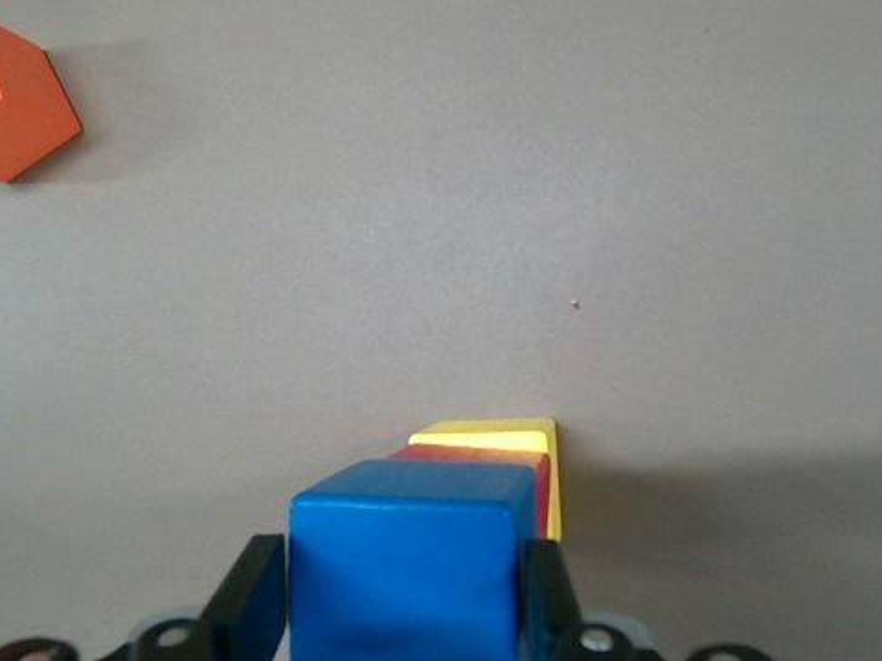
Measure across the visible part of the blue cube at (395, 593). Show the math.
Actual span ~ 4.7 cm
Opposite edges: (289, 585), (516, 603)
Apparent span = sqrt((516 - 289)**2 + (603 - 585)**2) = 228 px
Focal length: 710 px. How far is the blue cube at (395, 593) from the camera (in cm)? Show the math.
Depth = focal length * actual span / apparent span = 710 * 4.7 / 228 = 14.6 cm
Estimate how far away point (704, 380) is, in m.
0.28
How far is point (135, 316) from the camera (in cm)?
32.6
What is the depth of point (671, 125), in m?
0.29
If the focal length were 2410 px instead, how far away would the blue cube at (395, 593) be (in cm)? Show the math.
Depth = focal length * actual span / apparent span = 2410 * 4.7 / 228 = 49.7 cm
